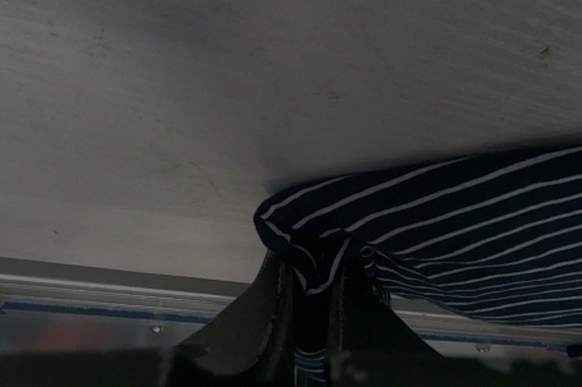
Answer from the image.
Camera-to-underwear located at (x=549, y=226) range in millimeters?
120 millimetres.
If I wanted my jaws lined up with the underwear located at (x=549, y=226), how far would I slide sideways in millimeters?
Roughly 55 millimetres right for the underwear located at (x=549, y=226).
